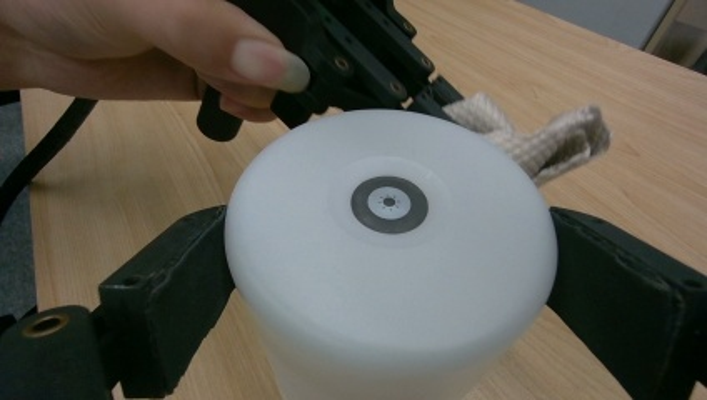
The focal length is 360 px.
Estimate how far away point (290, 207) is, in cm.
7.9
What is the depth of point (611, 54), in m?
0.41
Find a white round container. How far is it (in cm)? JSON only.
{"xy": [391, 247], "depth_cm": 7.3}
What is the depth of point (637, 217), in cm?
24.5
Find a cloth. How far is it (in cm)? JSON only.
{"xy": [549, 152], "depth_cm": 12.3}
